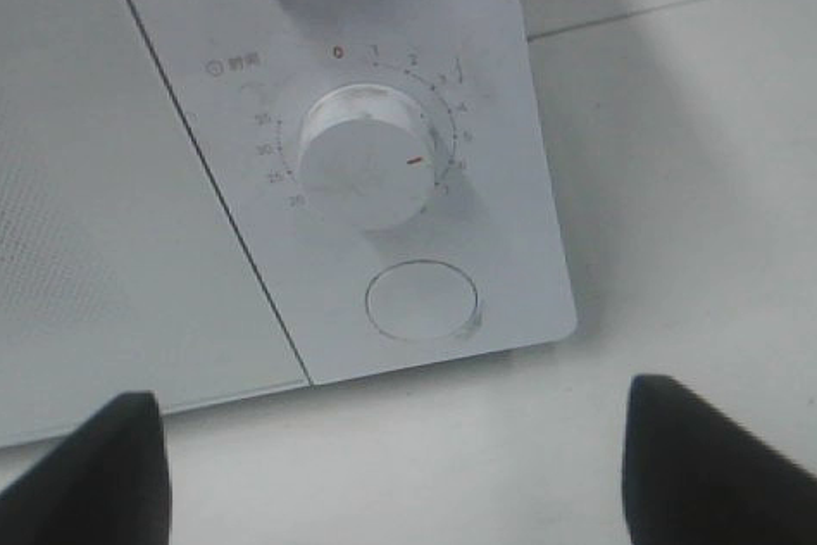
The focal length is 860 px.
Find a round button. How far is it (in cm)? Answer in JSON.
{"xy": [423, 299], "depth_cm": 26.8}
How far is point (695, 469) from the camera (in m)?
0.10
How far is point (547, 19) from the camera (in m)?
0.50
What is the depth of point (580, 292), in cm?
32.1
